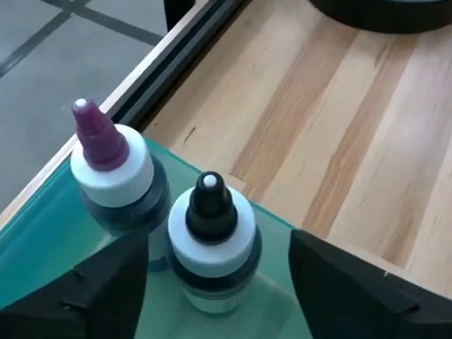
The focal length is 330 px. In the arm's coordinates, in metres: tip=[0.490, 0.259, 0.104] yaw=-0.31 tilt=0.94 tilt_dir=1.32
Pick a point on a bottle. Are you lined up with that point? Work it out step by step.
Bottle: at (117, 171)
Where the gripper would land if lowered vertically: (226, 251)
Gap right in the picture ≈ -0.036 m
Gap up in the picture ≈ 0.024 m
Picture right, in the arm's axes = (cos(yaw), sin(yaw)) = (cos(-0.31), sin(-0.31)) = (0.952, -0.305)
Picture up, in the arm's axes = (-sin(yaw), cos(yaw)) = (0.305, 0.952)
Move = gap right × picture right + gap up × picture up = -0.036 × (0.952, -0.305) + 0.024 × (0.305, 0.952) = (-0.027, 0.034) m
New position = tip + move = (0.490, 0.259) + (-0.027, 0.034) = (0.463, 0.293) m
Distance to move = √((-0.027)² + 0.034²) = 0.043 m
Lined up (within 0.02 m)? 0.043 ≥ 0.02, so no
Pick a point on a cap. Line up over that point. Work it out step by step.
Cap: at (104, 143)
Where the gripper would land if lowered vertically: (226, 251)
Gap right in the picture ≈ -0.038 m
Gap up in the picture ≈ 0.028 m
Picture right, in the arm's axes = (cos(yaw), sin(yaw)) = (cos(-0.31), sin(-0.31)) = (0.952, -0.305)
Picture up, in the arm's axes = (-sin(yaw), cos(yaw)) = (0.305, 0.952)
Move = gap right × picture right + gap up × picture up = -0.038 × (0.952, -0.305) + 0.028 × (0.305, 0.952) = (-0.028, 0.038) m
New position = tip + move = (0.490, 0.259) + (-0.028, 0.038) = (0.462, 0.297) m
Distance to move = √((-0.028)² + 0.038²) = 0.047 m
Lined up before the move (within 0.02 m)? 0.047 ≥ 0.02, so no
